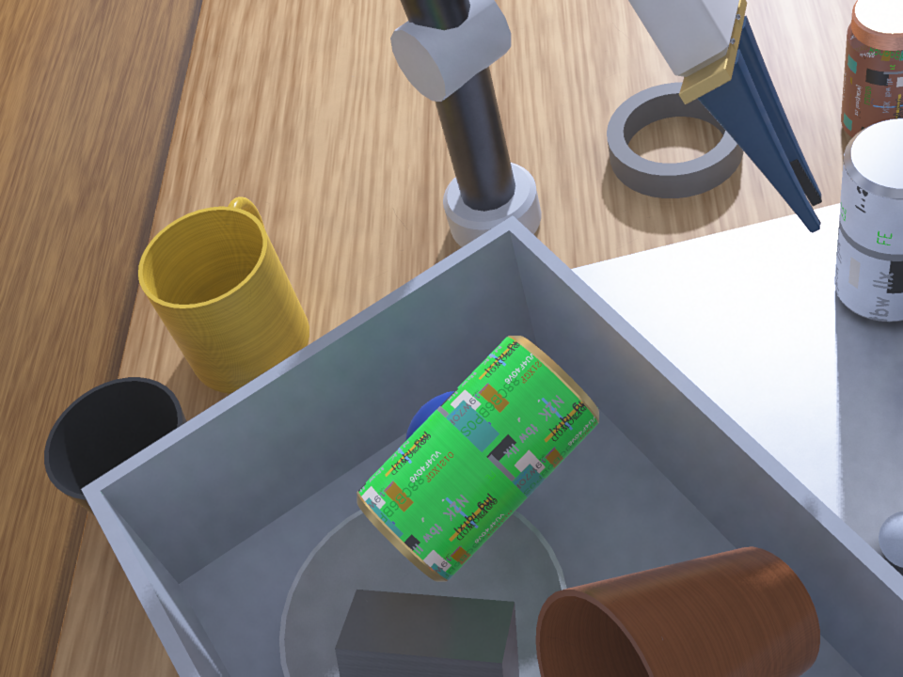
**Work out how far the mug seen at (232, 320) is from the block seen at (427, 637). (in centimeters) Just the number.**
28.3

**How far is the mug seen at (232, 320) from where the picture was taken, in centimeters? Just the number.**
78.7

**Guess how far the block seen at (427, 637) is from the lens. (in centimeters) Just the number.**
59.7

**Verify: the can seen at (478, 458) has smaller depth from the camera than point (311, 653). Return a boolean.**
True

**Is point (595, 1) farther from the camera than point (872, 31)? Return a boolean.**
True

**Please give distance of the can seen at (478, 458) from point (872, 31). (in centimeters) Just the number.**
42.8

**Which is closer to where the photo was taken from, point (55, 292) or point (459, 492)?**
point (459, 492)

